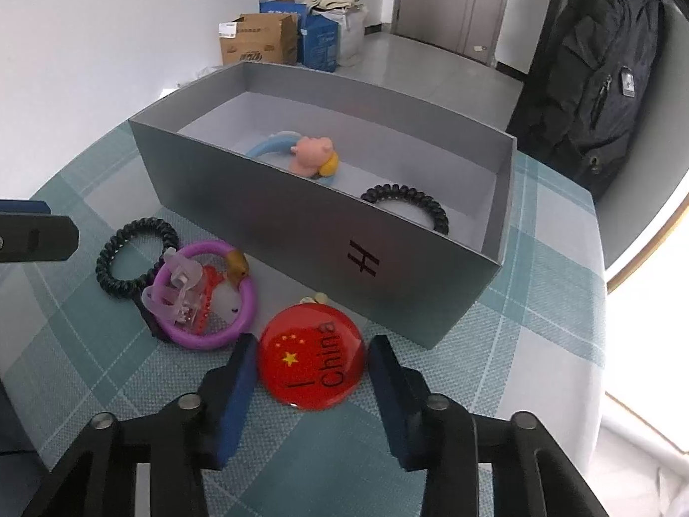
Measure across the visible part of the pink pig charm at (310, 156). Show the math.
Actual size ≈ 2.2 cm
Edge pixels: (294, 156), (331, 157)
Size in the image = √((331 - 294)² + (157 - 156)²) = 37 px
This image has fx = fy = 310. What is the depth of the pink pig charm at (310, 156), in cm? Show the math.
Depth = focal length · actual size / size in the image = 310 · 2.2 / 37 = 18.4 cm
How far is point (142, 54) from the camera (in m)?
0.742
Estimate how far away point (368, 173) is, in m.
0.193
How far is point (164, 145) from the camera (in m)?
0.126
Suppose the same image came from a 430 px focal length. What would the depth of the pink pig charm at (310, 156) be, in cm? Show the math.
Depth = focal length · actual size / size in the image = 430 · 2.2 / 37 = 25.6 cm
